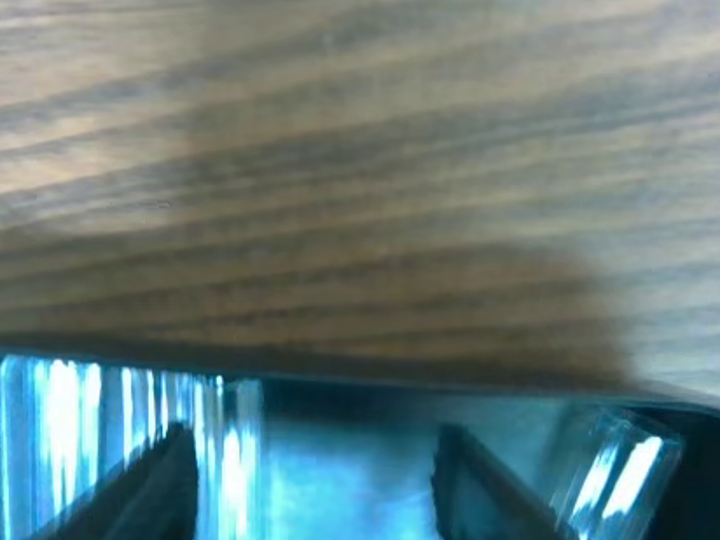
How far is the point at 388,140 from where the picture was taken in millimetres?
137

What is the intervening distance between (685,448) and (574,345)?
3.4 centimetres

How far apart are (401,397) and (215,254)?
0.190 feet

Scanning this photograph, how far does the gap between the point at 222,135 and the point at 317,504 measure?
9.5 centimetres

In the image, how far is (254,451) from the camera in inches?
5.57

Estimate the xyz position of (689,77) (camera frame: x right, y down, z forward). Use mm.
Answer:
(73, -43, 132)

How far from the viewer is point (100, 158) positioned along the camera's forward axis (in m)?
0.14

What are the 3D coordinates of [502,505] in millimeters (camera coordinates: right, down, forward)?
(19, 32, 79)

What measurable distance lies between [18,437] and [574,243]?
0.15m

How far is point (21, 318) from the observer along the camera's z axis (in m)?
0.14

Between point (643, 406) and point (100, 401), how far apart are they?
5.28 inches

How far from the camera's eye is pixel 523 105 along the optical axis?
0.14m

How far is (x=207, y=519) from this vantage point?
5.57 inches

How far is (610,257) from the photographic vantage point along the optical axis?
136 millimetres

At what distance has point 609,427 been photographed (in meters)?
0.14

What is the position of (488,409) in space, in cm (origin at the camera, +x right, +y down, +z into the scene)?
(3.1, 3.4, 13.9)

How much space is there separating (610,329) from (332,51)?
9.2cm

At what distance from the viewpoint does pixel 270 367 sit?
0.14 meters
